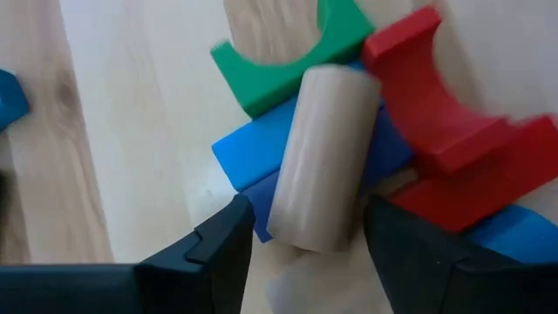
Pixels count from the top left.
### What is the longest dimension of the tan cylinder at (323, 158)?
A) 12.5 cm
B) 3.0 cm
C) 6.1 cm
C

### Before I do anything, I need to know how wide the tan cylinder at (323, 158) is.
2.8 cm

### What's the depth to the blue block at (253, 153)?
A) 12.1 cm
B) 2.8 cm
C) 1.3 cm
D) 5.8 cm
A

### How far into the scene is the tan cylinder at (323, 158), counting from the camera?
A) 9.3 cm
B) 14.6 cm
C) 6.0 cm
A

